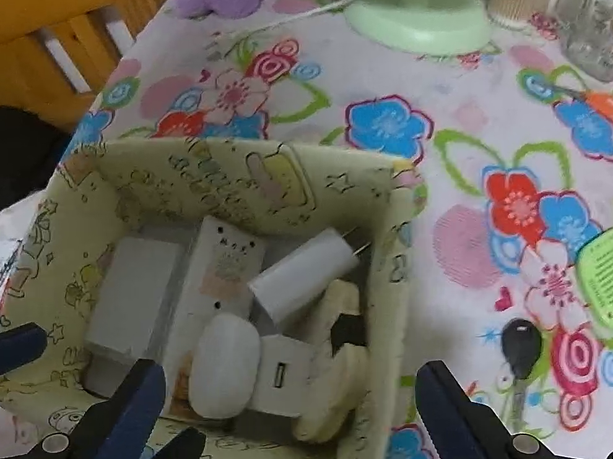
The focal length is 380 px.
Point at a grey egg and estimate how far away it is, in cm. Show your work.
Pixel: (225, 365)
Endpoints: (214, 420), (234, 313)
Apparent span = sqrt((234 - 214)^2 + (420 - 313)^2) = 109 px
Actual span: about 5.4 cm
Depth = focal length * actual span / apparent span = 380 * 5.4 / 109 = 18.8 cm
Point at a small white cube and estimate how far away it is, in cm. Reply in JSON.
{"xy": [283, 377], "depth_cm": 18.0}
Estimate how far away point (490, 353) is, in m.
0.218
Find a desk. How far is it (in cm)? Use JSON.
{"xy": [509, 84], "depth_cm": 30.5}
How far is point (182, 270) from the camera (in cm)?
22.2
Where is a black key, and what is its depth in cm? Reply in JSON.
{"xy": [519, 356], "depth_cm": 21.2}
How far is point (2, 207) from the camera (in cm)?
59.5
